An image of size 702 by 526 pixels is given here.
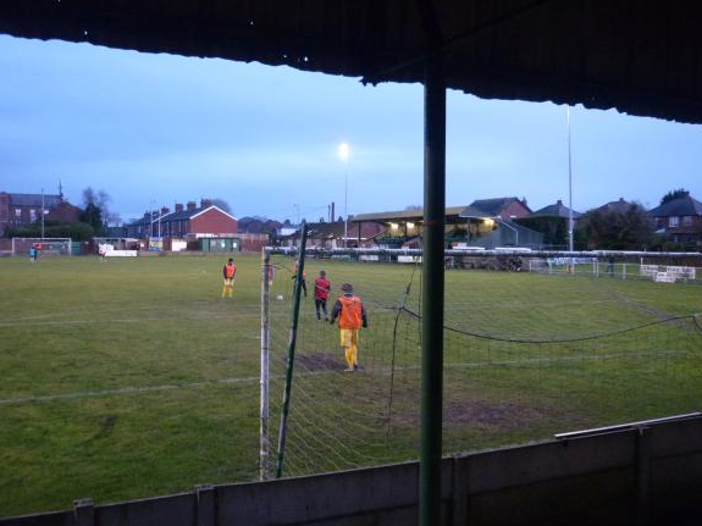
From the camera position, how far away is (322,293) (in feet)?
55.3

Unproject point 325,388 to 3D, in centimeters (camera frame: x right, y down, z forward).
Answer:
(-44, 216, 1066)

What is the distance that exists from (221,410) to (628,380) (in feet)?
24.6

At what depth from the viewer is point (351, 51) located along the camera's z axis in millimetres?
3905

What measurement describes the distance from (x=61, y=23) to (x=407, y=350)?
12223 mm

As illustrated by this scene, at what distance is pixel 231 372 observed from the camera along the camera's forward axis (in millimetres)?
11800

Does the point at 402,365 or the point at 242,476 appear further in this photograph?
the point at 402,365

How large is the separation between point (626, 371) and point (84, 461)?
1009cm

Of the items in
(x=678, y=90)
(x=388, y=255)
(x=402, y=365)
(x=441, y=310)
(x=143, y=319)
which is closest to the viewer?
(x=441, y=310)

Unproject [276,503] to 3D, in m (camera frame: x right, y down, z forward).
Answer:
(-0.47, 1.53, 3.94)

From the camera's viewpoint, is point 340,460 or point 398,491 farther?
point 340,460

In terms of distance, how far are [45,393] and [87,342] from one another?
5191mm

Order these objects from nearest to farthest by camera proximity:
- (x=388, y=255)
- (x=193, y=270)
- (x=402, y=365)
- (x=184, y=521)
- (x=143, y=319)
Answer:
(x=184, y=521)
(x=388, y=255)
(x=402, y=365)
(x=143, y=319)
(x=193, y=270)

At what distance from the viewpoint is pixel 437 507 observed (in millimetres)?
2203

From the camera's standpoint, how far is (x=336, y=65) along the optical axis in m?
3.99

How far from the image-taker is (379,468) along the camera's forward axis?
413 cm

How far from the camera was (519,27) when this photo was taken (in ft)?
13.9

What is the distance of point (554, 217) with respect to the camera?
55.2m

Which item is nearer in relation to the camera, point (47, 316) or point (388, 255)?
point (388, 255)

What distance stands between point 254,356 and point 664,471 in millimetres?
9584

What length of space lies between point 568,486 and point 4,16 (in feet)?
15.7

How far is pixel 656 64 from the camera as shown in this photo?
4736 millimetres

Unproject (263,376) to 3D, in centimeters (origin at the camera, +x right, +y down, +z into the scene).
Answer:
(-89, 115, 628)
